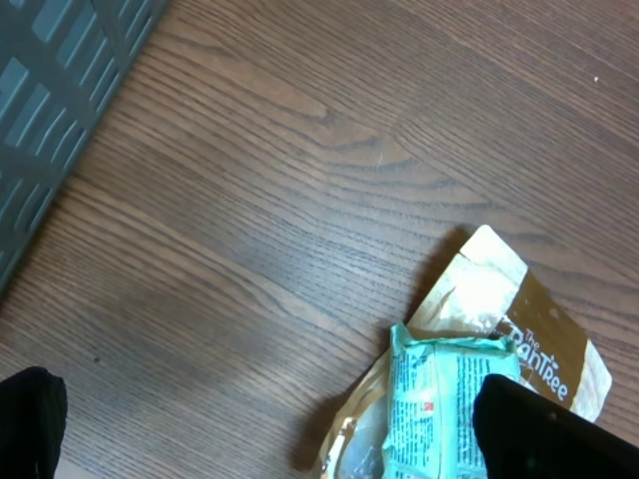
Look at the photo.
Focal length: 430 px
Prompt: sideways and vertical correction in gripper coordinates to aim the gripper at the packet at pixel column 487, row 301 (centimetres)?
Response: right: 13.7 centimetres; down: 7.8 centimetres

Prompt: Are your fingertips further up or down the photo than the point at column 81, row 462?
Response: up

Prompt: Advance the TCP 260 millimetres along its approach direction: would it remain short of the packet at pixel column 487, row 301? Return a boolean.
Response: false

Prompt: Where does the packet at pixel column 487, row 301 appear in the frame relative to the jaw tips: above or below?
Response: above

